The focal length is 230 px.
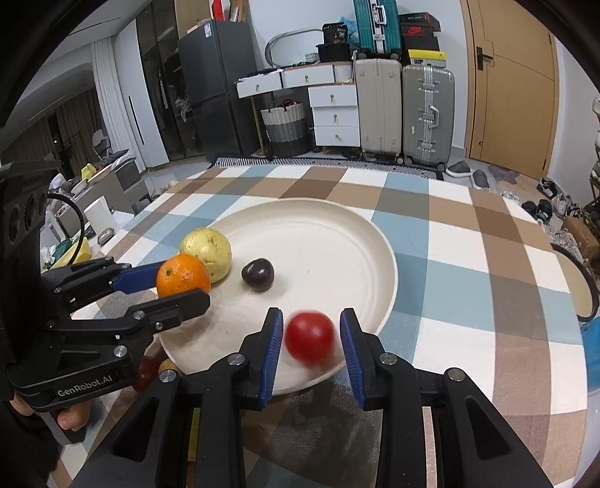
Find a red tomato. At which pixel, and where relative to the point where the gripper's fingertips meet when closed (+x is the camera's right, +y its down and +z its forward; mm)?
[309, 338], offset (-2, 6, -9)

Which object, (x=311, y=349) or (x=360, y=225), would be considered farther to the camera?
(x=360, y=225)

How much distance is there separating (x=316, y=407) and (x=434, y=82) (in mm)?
1600

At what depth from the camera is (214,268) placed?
177 mm

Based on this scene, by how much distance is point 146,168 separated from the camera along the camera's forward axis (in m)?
2.634

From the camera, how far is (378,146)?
4.706ft

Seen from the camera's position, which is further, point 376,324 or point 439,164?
point 439,164

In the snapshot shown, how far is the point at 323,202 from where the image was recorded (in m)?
0.229

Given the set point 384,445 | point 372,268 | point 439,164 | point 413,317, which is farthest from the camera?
point 439,164

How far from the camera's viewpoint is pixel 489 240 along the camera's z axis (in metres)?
0.198

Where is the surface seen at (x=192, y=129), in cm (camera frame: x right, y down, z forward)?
(-128.2, -141.4, 195.4)

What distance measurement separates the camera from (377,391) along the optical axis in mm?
67

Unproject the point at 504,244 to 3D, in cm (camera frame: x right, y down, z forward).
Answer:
(21.7, -1.7, 19.0)

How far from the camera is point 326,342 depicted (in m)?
0.123

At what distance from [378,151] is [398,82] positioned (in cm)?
54.2

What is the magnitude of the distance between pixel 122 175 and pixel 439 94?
222.7cm

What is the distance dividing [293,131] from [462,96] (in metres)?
1.454

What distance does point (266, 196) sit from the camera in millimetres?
318
